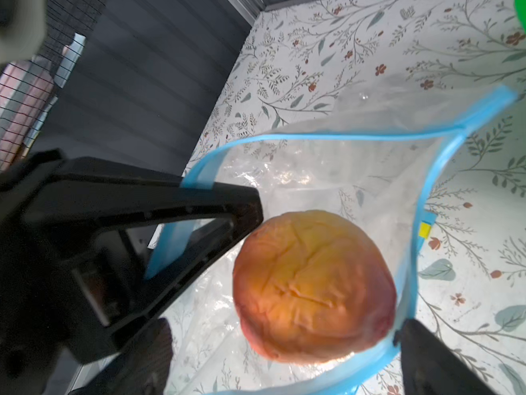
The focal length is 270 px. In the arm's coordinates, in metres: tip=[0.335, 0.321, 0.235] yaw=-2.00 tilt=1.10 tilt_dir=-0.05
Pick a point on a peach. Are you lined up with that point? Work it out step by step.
Peach: pixel (314, 290)
Going straight down, the gripper lands at: (290, 333)
Error right in the picture ~ 0.012 m
Error up in the picture ~ 0.012 m
Picture right, in the arm's axes = (cos(yaw), sin(yaw)) = (cos(-2.00), sin(-2.00)) = (-0.416, -0.909)
Picture up, in the arm's axes = (-sin(yaw), cos(yaw)) = (0.909, -0.416)
Move = error right * picture right + error up * picture up = 0.012 * (-0.416, -0.909) + 0.012 * (0.909, -0.416) = (0.006, -0.016) m
Target = tip + move = (0.335, 0.321) + (0.006, -0.016) = (0.341, 0.305) m
Distance to move = sqrt(0.006**2 + (-0.016)**2) = 0.017 m
Lined up (within 0.02 m)? 0.017 < 0.02, so yes
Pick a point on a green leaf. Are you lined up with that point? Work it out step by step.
Green leaf: pixel (520, 387)
Going straight down, the gripper lands at: (290, 333)
Error right in the picture ~ 0.057 m
Error up in the picture ~ -0.029 m
Picture right, in the arm's axes = (cos(yaw), sin(yaw)) = (cos(-2.00), sin(-2.00)) = (-0.416, -0.909)
Picture up, in the arm's axes = (-sin(yaw), cos(yaw)) = (0.909, -0.416)
Move = error right * picture right + error up * picture up = 0.057 * (-0.416, -0.909) + (-0.029) * (0.909, -0.416) = (-0.050, -0.040) m
Target = tip + move = (0.335, 0.321) + (-0.050, -0.040) = (0.285, 0.281) m
Distance to move = sqrt((-0.050)**2 + (-0.040)**2) = 0.064 m
Lined up (within 0.02 m)? 0.064 >= 0.02, so no
